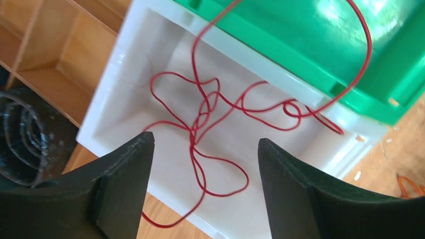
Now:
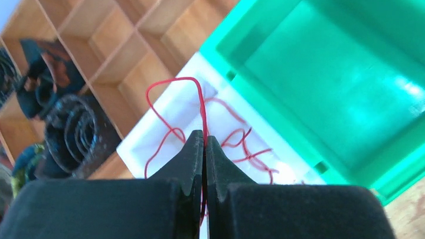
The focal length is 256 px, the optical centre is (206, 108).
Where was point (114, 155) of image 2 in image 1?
[78, 148]
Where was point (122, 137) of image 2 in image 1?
[79, 125]
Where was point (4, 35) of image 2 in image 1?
out of view
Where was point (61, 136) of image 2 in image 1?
[4, 145]
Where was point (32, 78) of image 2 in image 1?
out of view
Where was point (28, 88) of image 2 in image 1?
out of view
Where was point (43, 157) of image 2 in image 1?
out of view
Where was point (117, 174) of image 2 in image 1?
hidden
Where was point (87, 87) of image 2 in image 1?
[12, 77]
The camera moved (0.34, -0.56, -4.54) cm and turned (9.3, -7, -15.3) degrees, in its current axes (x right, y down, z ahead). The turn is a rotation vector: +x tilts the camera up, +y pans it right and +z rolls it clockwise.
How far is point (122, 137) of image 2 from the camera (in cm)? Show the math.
In image 1: (79, 125)
Lens distortion: small
Without the rotation = (79, 125) rotated by (-9.3, 7, 15.3) degrees = (109, 136)
Disparity in x = 109 - 122 = -13 px
Pixels from centre = 109 - 206 = -97 px
Depth = (focal length × move right - pixels from centre × move ahead) / disparity = (256 × 0.34 - (-97) × (-4.54)) / (-13) = (87.04 - 440.38) / (-13) = -353.34 / (-13) = 27.2 cm
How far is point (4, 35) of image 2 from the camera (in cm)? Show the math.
In image 1: out of view, so can't triangulate
Estimated depth ≈ 35.6 cm
